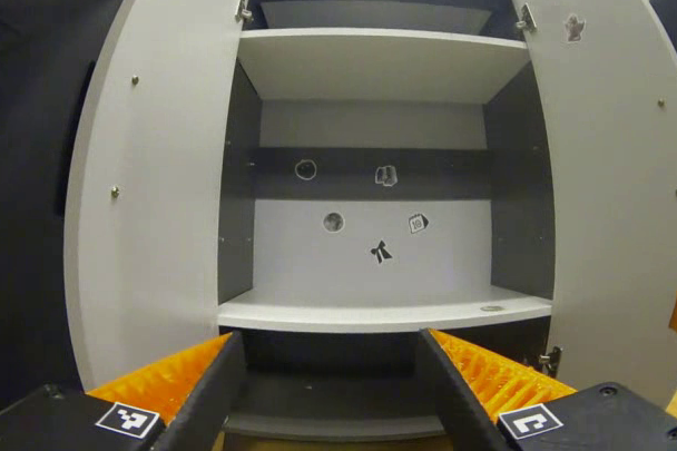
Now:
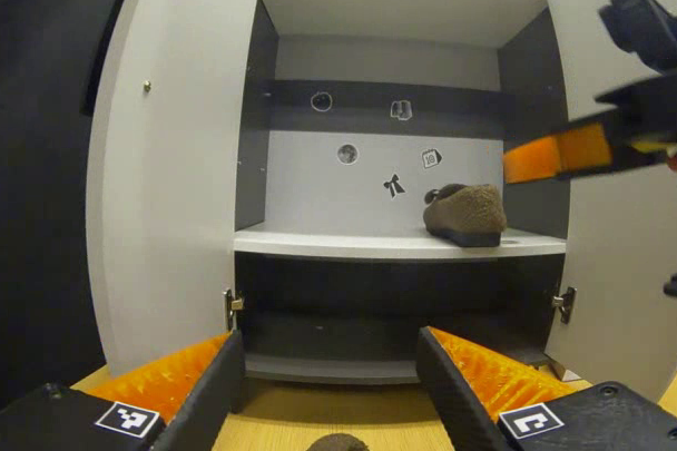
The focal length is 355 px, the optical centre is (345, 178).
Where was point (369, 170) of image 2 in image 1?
[355, 238]
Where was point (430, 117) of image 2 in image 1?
[416, 181]
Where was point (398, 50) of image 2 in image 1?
[381, 112]
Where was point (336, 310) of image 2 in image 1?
[326, 372]
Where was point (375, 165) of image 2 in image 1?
[362, 232]
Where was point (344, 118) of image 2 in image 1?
[329, 186]
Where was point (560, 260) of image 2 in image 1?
[545, 323]
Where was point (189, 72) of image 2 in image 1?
[161, 158]
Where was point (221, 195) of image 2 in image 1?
[202, 268]
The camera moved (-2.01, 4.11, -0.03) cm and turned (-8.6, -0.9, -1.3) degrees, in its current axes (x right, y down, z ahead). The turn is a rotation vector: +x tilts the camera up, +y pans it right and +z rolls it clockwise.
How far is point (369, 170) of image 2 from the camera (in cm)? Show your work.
Match in image 1: (355, 238)
Lens distortion: too large to triangulate
Depth ≈ 69.5 cm
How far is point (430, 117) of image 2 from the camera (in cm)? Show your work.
Match in image 1: (416, 181)
Lens distortion: too large to triangulate
Depth ≈ 70.0 cm
